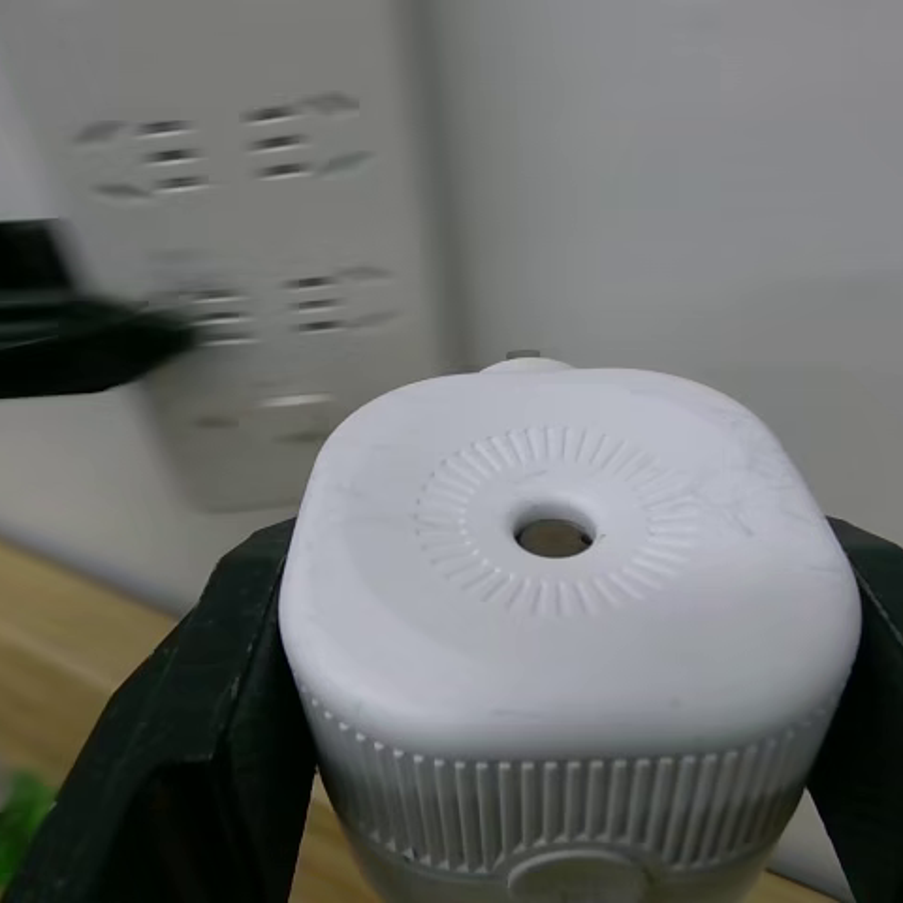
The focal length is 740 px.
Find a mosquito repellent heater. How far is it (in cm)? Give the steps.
Location: (569, 606)
Edge pixels: (283, 631), (856, 631)
Apparent span = 856 - 283 = 573 px
Physical span ≈ 5.1 cm
Depth = focal length * physical span / apparent span = 740 * 5.1 / 573 = 6.6 cm
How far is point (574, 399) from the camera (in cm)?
9.2
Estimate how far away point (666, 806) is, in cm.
6.1
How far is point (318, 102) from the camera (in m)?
0.169
